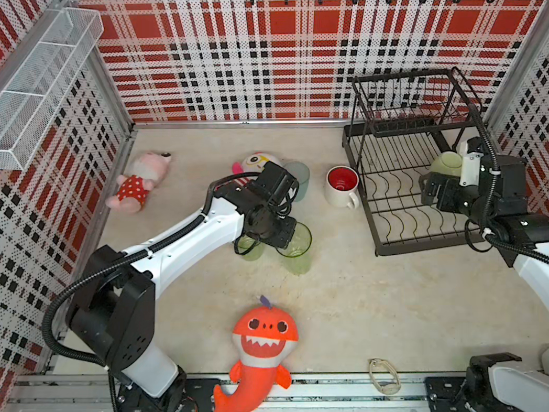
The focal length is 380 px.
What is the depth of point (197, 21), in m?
1.002
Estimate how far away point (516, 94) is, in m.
1.130
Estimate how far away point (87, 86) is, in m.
1.067
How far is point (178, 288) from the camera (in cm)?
89.6
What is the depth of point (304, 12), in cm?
98.7
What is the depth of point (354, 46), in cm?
107.7
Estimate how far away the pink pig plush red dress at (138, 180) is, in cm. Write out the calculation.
Edges: (119, 208), (157, 151)
Actual size ≈ 18.4 cm
Apparent size = √((157 − 119)² + (208 − 151)²) = 69 px
Distance from the camera = focal length × actual size / apparent size = 380 × 18.4 / 69 = 101.3 cm
